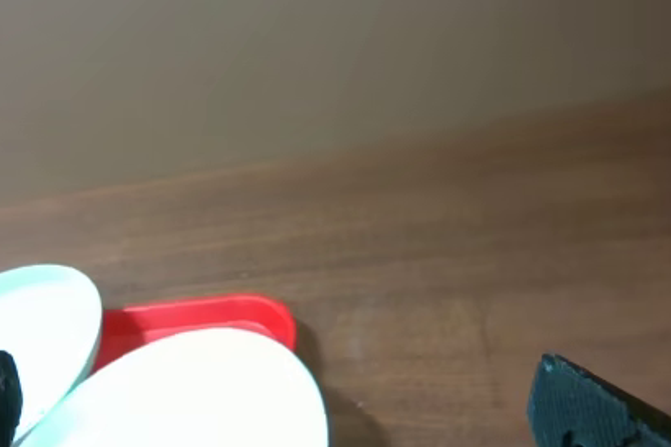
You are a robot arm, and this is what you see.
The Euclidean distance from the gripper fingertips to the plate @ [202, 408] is 0.236 m.
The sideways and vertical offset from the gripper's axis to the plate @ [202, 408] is 0.043 m left and 0.175 m down.
